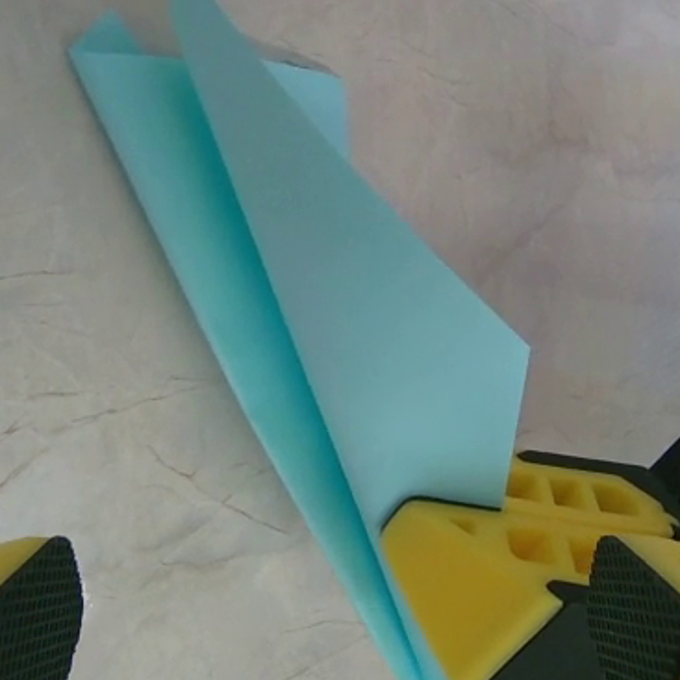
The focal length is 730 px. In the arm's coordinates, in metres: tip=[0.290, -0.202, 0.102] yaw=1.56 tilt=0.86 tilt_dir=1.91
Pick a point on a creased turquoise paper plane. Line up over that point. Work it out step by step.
Creased turquoise paper plane: at (377, 378)
Going straight down, the gripper lands at: (25, 420)
Error right in the picture ≈ 0.051 m
Error up in the picture ≈ 0.008 m
Picture right, in the arm's axes = (cos(yaw), sin(yaw)) = (cos(1.56), sin(1.56)) = (0.011, 1.000)
Picture up, in the arm's axes = (-sin(yaw), cos(yaw)) = (-1.000, 0.011)
Move = error right × picture right + error up × picture up = 0.051 × (0.011, 1.000) + 0.008 × (-1.000, 0.011) = (-0.007, 0.051) m
Goal = tip + move = (0.290, -0.202) + (-0.007, 0.051) = (0.283, -0.151) m
Length of the move = √((-0.007)² + 0.051²) = 0.051 m
Lined up before the move (within 0.02 m)? 0.051 ≥ 0.02, so no
